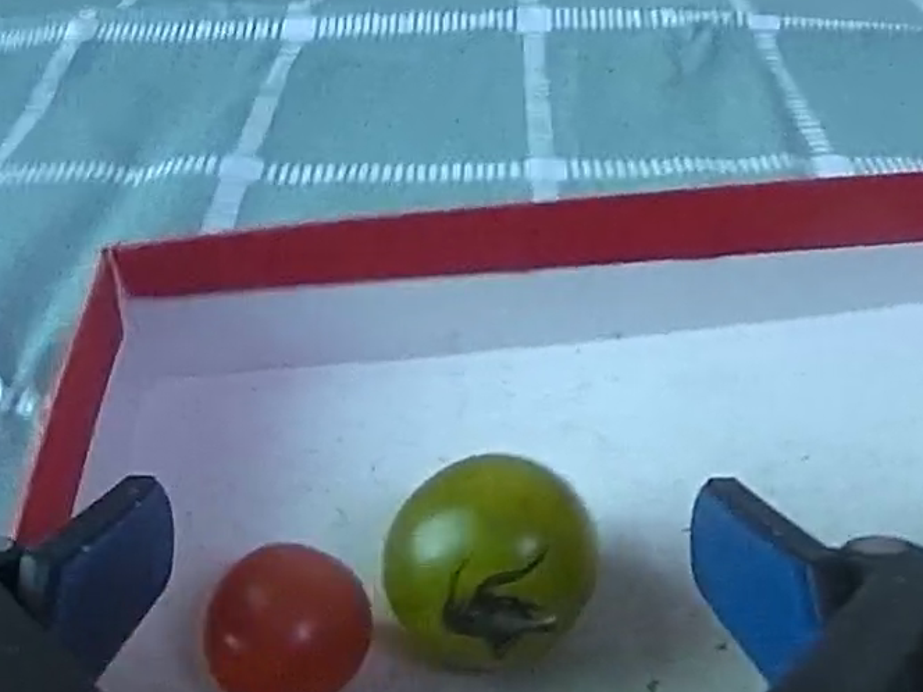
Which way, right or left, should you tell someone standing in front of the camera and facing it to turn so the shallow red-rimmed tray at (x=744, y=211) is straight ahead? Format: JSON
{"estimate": "left"}
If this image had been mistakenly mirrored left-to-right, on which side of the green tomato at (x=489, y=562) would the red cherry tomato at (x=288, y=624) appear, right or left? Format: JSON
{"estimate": "right"}
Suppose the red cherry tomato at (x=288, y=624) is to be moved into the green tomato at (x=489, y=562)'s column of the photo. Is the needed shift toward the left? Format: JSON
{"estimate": "no"}
